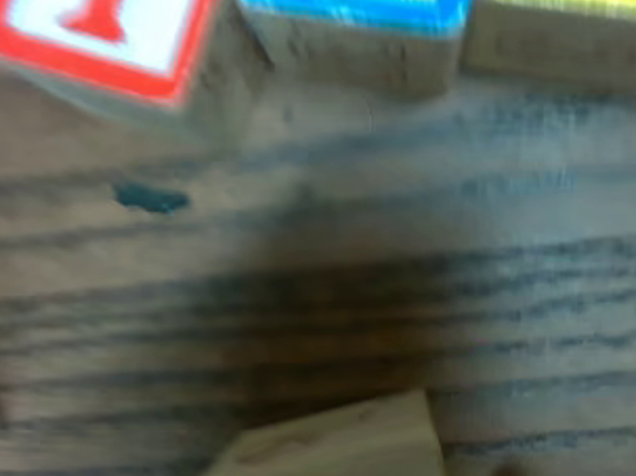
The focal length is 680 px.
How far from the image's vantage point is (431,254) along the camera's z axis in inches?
4.44

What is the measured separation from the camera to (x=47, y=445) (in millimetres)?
119

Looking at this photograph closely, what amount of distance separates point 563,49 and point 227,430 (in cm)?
8.1

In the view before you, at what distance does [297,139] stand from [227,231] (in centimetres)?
2.0

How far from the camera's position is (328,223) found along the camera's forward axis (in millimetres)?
115

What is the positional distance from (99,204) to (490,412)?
75 mm

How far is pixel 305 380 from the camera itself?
0.11 meters

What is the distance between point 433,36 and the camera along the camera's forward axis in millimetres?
87

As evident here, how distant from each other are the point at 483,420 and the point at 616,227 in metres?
0.04

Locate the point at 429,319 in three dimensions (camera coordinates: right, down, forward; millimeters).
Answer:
(19, 14, 112)

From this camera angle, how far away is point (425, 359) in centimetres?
11.2

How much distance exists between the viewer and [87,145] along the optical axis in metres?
0.12

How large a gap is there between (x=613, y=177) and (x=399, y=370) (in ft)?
0.16

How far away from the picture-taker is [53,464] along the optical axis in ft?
0.39

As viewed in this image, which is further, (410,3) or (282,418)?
(282,418)

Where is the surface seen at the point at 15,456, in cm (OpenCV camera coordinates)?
(-5.2, 3.8, 12.0)

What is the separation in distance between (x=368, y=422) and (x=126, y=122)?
6.5cm

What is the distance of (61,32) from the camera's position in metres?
0.09

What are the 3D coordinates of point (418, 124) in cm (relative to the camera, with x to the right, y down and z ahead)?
(1.7, -1.9, 11.5)

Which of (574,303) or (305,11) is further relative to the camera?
(574,303)
